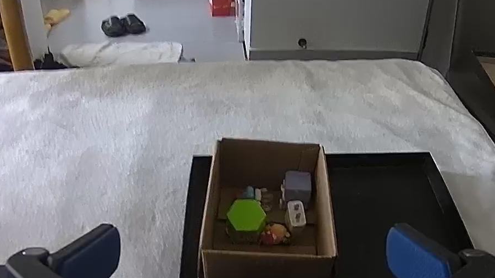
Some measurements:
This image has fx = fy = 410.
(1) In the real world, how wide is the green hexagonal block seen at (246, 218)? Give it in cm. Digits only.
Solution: 4.9
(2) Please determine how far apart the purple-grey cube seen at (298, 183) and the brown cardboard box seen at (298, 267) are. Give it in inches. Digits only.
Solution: 6.5
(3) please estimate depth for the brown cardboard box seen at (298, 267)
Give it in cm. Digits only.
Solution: 43.2
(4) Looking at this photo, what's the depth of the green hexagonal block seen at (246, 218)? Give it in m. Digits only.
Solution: 0.520
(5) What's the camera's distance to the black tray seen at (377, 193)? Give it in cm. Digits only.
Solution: 63.4
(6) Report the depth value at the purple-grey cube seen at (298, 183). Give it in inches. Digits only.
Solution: 22.8
